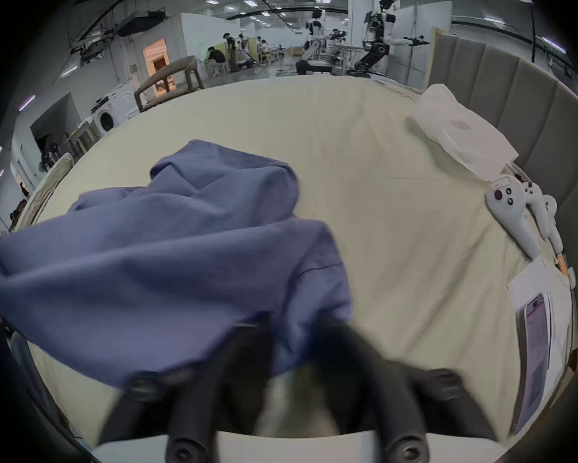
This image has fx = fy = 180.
Comparing the spot at (x=238, y=295) and the spot at (x=318, y=124), the more distant object is the spot at (x=318, y=124).
Measured point to point, the spot at (x=238, y=295) and the spot at (x=318, y=124) are 274 mm apart.
Between the spot at (x=426, y=286) and the spot at (x=301, y=125), the lens is nearest to the spot at (x=426, y=286).
The spot at (x=209, y=135) is at a depth of 274 mm.
distance from the spot at (x=426, y=286) to the spot at (x=301, y=125) is roughly 274 mm
Measured from the camera, the spot at (x=264, y=304) is 112 mm away.
